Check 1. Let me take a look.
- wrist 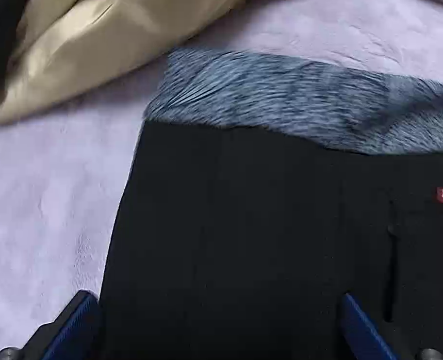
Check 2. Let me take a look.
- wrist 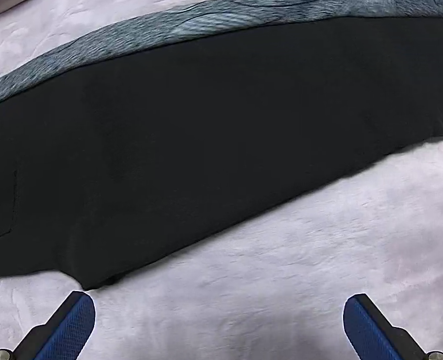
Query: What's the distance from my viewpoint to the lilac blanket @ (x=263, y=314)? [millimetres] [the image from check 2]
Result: Around 188 mm
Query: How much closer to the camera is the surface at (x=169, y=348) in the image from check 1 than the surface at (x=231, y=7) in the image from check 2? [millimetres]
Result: 132 mm
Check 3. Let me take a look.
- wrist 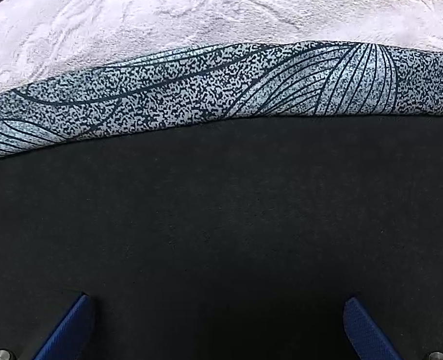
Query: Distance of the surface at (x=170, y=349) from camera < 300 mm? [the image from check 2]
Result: Yes
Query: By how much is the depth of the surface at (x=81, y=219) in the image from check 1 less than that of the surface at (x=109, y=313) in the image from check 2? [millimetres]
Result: 83 mm
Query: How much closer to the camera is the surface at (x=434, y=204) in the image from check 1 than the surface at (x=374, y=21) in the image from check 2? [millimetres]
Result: 129 mm
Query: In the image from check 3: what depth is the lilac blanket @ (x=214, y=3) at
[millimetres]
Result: Around 133 mm
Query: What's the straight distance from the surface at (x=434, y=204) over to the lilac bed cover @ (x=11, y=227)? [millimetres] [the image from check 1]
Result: Around 181 mm
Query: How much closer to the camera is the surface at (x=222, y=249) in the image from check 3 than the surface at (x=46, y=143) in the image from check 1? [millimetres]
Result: 27 mm
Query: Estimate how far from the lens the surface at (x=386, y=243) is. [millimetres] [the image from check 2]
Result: Around 193 mm
